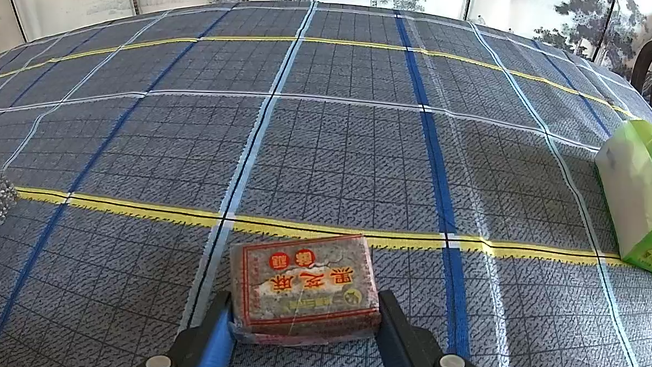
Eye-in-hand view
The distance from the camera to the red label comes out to 0.108 m.
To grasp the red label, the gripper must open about 0.048 m.
